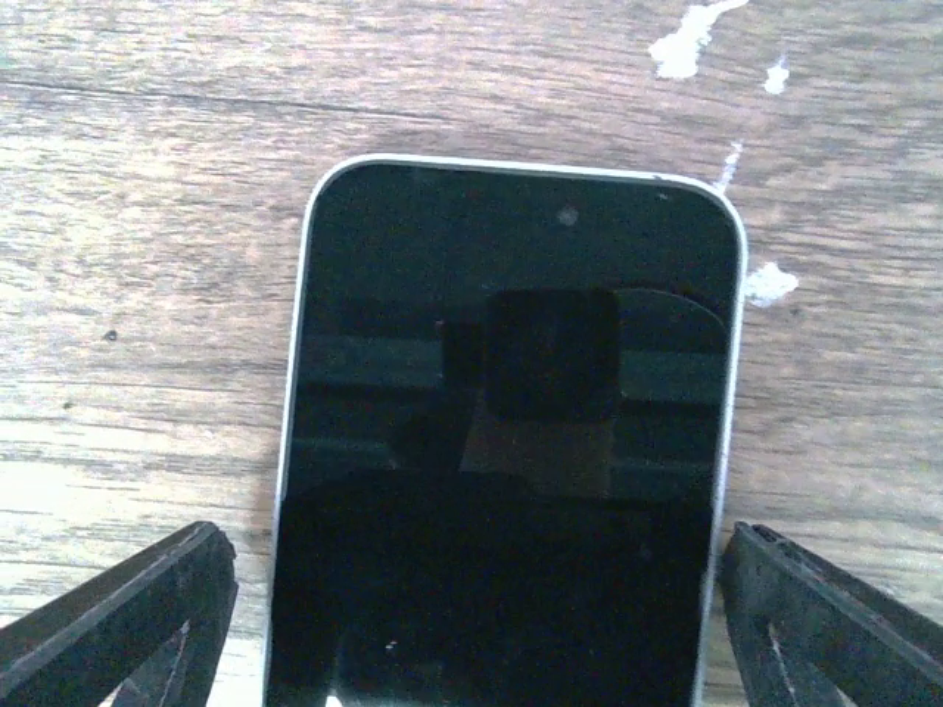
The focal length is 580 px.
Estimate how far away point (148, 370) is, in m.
0.107
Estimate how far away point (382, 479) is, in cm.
9.9
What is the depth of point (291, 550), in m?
0.100
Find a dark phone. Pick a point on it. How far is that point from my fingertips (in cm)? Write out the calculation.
Where the fingertips would meet: at (478, 561), depth ≈ 9.5 cm
Dark phone: at (436, 582), depth ≈ 9.7 cm
Ahead = object depth - fingertip depth = 9.7 - 9.5 = 0.2 cm
Right of the fingertips ≈ -0.7 cm
Down from the fingertips ≈ 0.4 cm
Straight-line distance = √(ahead² + right² + down²) = √(0.2² + (-0.7)² + 0.4²) = 0.8 cm
